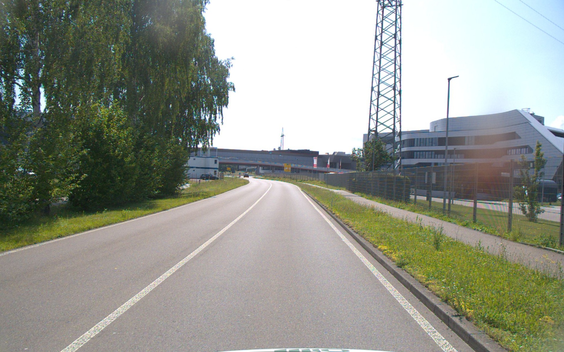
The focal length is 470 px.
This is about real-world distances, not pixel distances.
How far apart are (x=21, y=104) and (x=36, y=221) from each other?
3.88m

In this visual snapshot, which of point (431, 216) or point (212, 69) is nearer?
point (431, 216)

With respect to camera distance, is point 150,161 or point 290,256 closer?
point 290,256

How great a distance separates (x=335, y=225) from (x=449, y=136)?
50.9 ft

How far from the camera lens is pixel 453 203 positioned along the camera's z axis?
57.4 ft

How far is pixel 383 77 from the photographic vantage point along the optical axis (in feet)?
211

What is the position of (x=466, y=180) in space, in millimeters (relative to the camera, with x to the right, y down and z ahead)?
(6192, 236, 16338)

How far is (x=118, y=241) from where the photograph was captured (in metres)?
10.7

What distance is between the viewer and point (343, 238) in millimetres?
11546

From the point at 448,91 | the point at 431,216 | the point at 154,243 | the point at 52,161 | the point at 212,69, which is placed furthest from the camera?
the point at 212,69

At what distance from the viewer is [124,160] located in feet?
67.5

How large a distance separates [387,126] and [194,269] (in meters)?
55.6

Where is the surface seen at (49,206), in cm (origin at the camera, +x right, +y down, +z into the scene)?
(-856, 116, 1709)

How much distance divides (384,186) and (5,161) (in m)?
23.1

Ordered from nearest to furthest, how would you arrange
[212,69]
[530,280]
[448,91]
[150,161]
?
[530,280] < [150,161] < [448,91] < [212,69]

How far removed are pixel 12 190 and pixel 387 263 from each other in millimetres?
9619

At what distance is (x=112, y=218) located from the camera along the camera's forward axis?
590 inches

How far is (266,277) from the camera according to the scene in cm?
712

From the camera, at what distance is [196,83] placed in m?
35.3

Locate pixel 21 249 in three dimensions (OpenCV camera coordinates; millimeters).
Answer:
(-5263, 1441, 9421)

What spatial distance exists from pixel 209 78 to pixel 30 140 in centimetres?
2421

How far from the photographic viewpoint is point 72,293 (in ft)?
19.9

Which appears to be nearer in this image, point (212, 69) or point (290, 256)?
point (290, 256)
